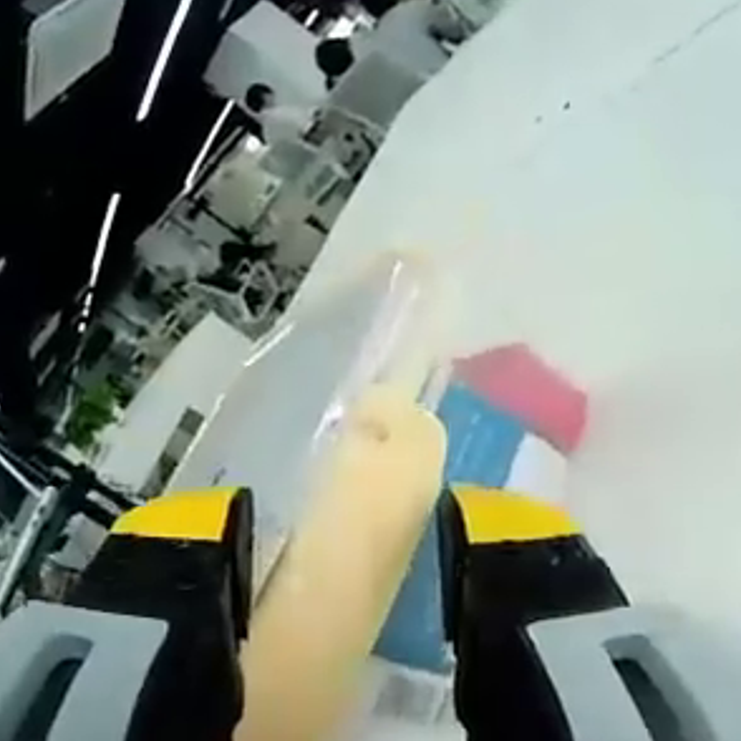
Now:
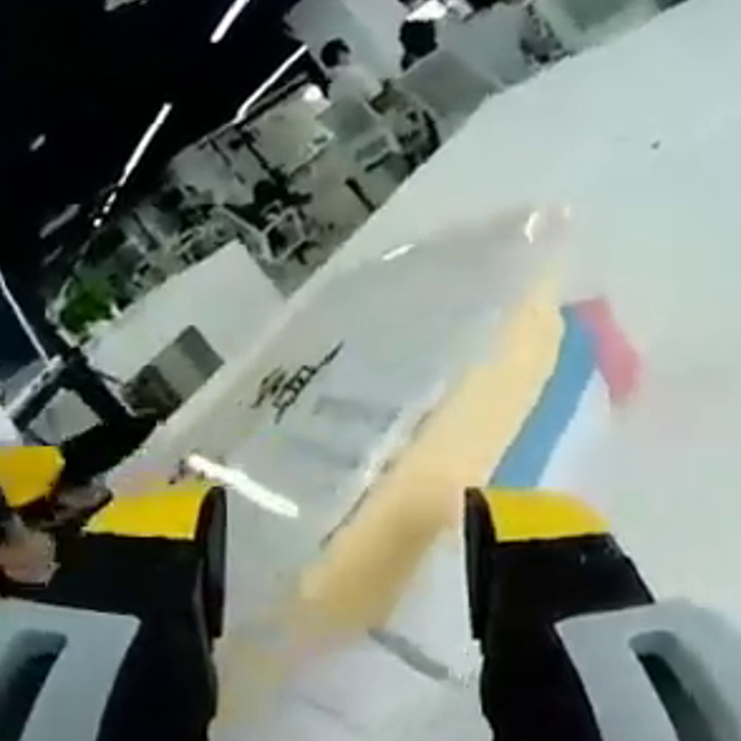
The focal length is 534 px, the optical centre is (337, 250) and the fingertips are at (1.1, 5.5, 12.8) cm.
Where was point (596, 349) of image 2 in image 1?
[525, 405]
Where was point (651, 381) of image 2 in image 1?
[595, 420]
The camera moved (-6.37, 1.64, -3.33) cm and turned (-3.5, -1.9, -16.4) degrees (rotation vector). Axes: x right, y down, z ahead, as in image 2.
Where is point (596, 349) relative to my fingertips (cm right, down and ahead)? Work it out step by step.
In image 1: (525, 405)
Lens distortion: too large to triangulate
Estimated depth ≈ 18.8 cm
Right of the camera ≈ 10.1 cm
Down from the camera ≈ 3.8 cm
Offset = (right, down, depth) - fingertips = (10.1, 3.8, 18.8) - (1.1, 5.5, 12.8) = (9.0, -1.7, 6.0) cm
Between the fingers? no
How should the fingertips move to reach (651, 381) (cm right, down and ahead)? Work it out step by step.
In image 1: (595, 420)
Lens distortion: too large to triangulate
Estimated depth ≈ 21.3 cm
Right of the camera ≈ 14.7 cm
Down from the camera ≈ 6.1 cm
Offset = (right, down, depth) - fingertips = (14.7, 6.1, 21.3) - (1.1, 5.5, 12.8) = (13.6, 0.6, 8.5) cm
Between the fingers? no
